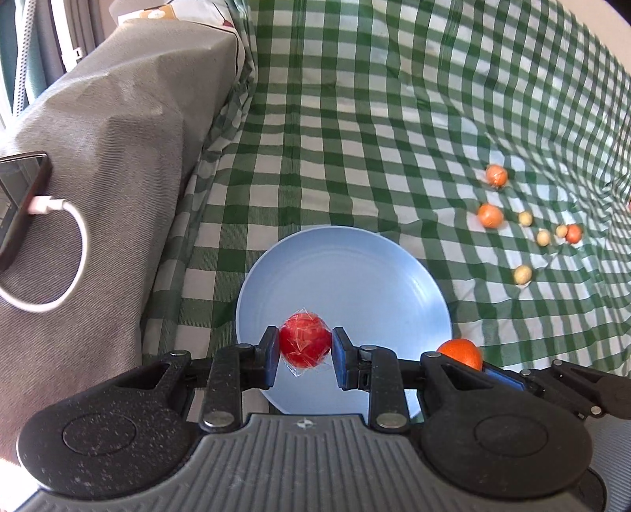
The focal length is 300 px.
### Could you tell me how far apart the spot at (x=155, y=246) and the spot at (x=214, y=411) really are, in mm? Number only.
185

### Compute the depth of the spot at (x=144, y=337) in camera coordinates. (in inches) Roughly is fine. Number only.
8

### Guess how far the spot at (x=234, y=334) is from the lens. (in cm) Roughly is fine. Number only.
24

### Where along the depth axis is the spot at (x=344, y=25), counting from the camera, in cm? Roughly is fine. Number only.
40

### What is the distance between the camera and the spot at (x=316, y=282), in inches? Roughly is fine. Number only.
11

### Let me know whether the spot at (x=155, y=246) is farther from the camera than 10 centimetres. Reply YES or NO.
YES

